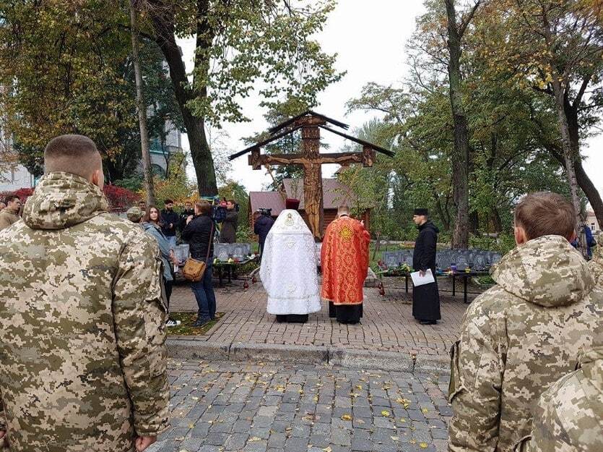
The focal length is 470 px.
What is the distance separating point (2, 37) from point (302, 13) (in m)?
7.74

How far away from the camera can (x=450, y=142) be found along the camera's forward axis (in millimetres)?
19750

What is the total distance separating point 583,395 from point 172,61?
46.1 feet

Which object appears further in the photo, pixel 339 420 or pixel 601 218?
pixel 601 218

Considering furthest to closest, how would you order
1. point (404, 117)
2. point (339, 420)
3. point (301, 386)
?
point (404, 117) → point (301, 386) → point (339, 420)

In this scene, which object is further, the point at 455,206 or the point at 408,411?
the point at 455,206

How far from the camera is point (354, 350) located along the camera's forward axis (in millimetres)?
6035

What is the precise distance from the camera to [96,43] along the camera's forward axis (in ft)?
38.6

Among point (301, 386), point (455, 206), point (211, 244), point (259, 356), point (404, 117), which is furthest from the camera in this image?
point (404, 117)

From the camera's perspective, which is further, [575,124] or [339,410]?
[575,124]

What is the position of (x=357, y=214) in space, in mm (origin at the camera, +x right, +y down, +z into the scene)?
(2387, -496, 20109)

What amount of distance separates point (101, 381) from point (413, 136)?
67.5ft

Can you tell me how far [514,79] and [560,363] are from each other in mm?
13020

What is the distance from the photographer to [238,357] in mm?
6078

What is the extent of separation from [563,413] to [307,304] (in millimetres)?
6729

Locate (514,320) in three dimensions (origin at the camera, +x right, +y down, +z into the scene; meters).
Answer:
(0.89, 0.39, 1.95)

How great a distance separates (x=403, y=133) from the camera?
21.4m

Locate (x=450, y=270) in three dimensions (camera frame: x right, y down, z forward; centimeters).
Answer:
(324, 96, 1016)

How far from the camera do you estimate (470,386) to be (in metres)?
2.02

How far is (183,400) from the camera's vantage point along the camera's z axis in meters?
4.70

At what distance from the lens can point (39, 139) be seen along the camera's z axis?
12.6 meters

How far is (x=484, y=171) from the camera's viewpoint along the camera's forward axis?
71.2 ft

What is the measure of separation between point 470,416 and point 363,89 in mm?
26493
